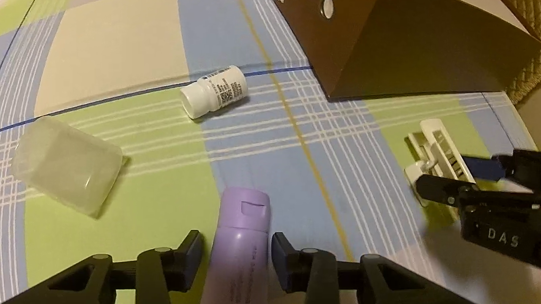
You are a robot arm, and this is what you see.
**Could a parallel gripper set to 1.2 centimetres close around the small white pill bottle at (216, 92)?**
no

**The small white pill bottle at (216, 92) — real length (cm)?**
End to end, the small white pill bottle at (216, 92) spans about 5.0 centimetres.

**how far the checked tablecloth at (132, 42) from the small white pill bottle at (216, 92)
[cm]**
The distance from the checked tablecloth at (132, 42) to the small white pill bottle at (216, 92) is 11.8 centimetres.

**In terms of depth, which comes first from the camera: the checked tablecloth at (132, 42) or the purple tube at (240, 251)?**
Between the checked tablecloth at (132, 42) and the purple tube at (240, 251), the one more in the foreground is the purple tube.

